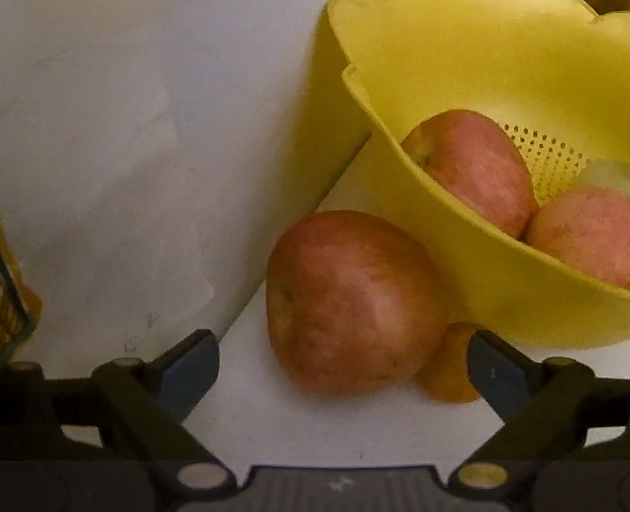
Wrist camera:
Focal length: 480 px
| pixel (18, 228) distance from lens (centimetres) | 8.4 |
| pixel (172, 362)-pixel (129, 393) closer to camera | pixel (129, 393) |
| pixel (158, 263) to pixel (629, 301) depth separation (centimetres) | 3.3 |
